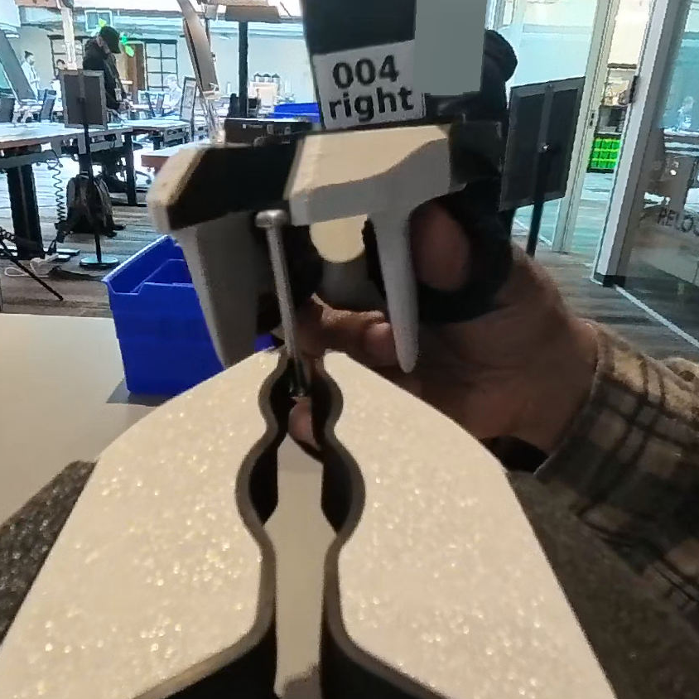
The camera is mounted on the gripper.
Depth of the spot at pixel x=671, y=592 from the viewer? around 0.315 m
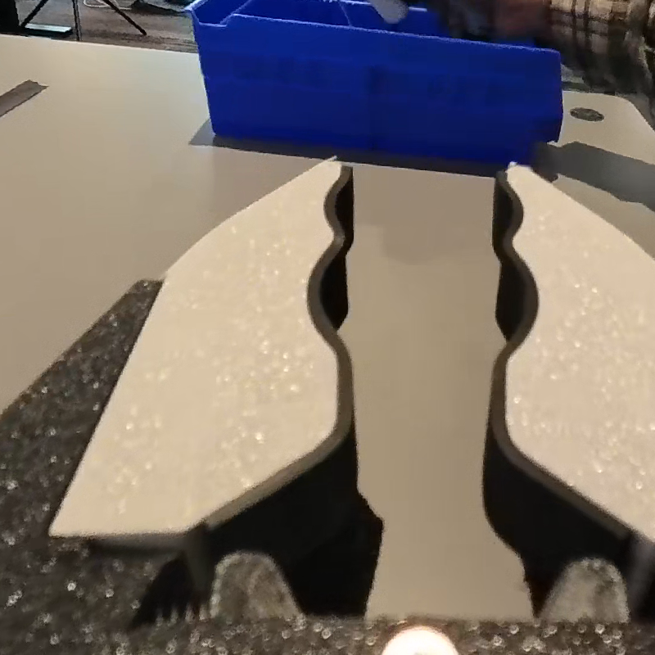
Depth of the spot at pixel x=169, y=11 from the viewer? around 3.648 m
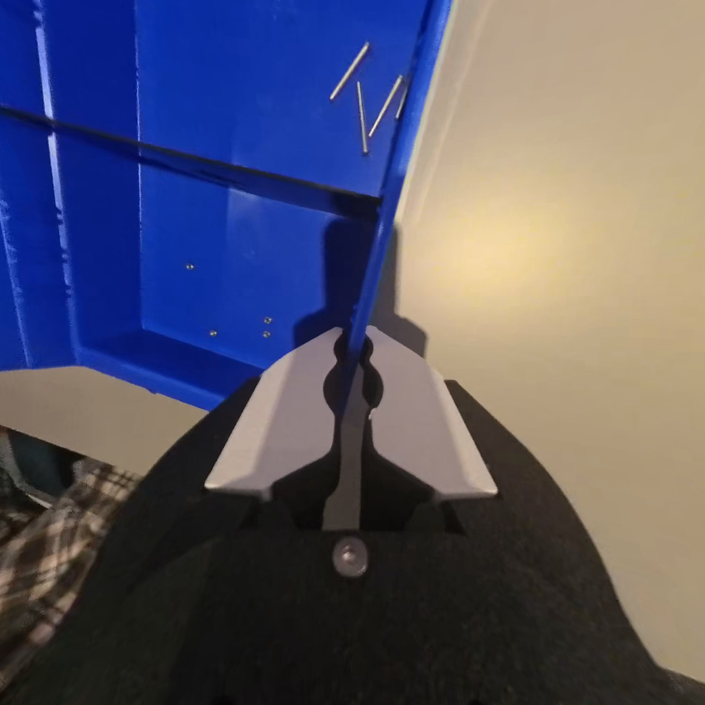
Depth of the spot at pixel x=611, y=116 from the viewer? around 0.149 m
